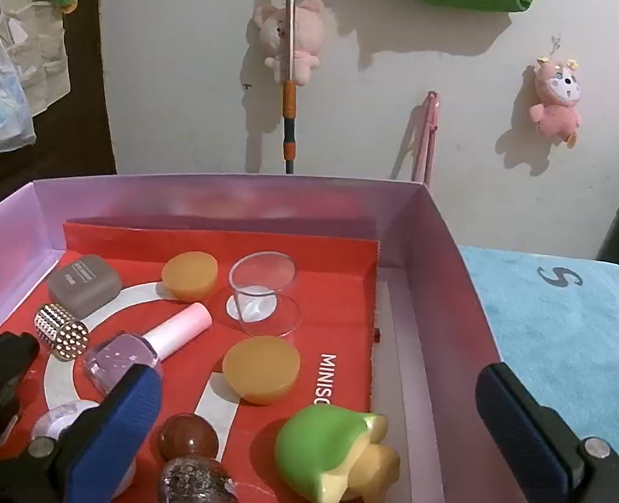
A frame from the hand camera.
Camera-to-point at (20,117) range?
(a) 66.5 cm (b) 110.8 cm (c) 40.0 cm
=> (a)
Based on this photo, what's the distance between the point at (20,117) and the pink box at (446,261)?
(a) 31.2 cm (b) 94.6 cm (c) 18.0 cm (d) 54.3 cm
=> (b)
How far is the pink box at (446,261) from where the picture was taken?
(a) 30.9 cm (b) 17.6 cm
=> (b)
